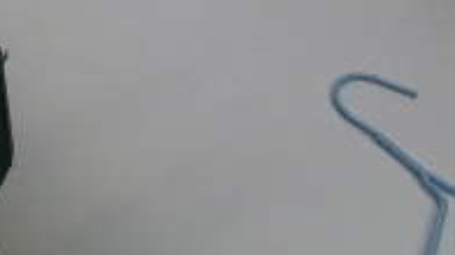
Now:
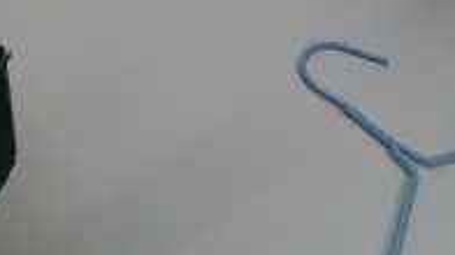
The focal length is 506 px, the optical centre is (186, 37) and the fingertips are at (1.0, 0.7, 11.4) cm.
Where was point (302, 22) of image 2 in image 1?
[333, 53]
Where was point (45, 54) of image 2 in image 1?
[90, 72]
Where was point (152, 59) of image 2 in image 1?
[191, 82]
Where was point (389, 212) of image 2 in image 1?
[420, 237]
